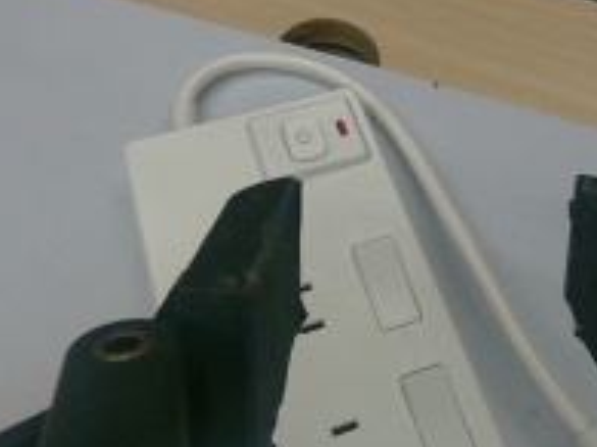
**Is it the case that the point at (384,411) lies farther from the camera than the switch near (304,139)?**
No.

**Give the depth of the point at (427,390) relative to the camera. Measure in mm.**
~196 mm.

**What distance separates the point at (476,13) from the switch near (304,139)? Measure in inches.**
~5.8 in.

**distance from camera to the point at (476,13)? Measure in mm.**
~324 mm.

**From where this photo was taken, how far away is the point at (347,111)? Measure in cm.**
~23.8 cm.

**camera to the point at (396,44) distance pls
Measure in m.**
~0.316 m.

